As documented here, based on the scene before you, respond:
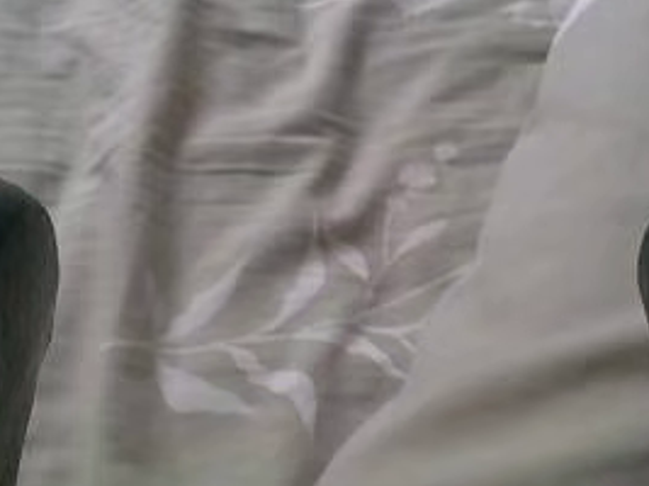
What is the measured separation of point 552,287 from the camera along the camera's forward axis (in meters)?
0.311

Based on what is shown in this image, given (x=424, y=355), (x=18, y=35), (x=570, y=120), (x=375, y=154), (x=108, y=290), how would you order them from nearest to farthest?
1. (x=424, y=355)
2. (x=570, y=120)
3. (x=108, y=290)
4. (x=375, y=154)
5. (x=18, y=35)

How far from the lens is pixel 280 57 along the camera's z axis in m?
0.512

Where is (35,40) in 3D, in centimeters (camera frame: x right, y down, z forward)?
(-15.5, -10.8, 51.2)

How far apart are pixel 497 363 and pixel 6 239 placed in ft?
0.731

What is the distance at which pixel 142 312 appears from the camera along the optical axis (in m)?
0.413

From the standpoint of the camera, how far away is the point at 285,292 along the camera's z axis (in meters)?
0.425

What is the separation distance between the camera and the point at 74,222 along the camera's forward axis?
0.442m

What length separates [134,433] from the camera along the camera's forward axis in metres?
0.381

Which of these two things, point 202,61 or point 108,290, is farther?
point 202,61

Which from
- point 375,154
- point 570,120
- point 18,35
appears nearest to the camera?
point 570,120

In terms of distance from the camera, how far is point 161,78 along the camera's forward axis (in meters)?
0.488

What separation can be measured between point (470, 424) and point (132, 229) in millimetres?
207

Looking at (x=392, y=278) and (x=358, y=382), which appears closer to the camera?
(x=358, y=382)

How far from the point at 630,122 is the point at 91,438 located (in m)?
0.234

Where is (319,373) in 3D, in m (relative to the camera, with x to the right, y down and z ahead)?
(-0.003, 0.053, 0.403)

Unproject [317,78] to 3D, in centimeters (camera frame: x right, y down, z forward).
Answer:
(-0.5, -8.5, 50.5)

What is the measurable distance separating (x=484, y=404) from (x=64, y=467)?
0.174m

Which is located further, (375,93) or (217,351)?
(375,93)

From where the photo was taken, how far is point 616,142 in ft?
1.157

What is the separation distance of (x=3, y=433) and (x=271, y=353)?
0.323 m

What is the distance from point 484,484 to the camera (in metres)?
0.266

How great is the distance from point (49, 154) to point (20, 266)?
0.392 meters
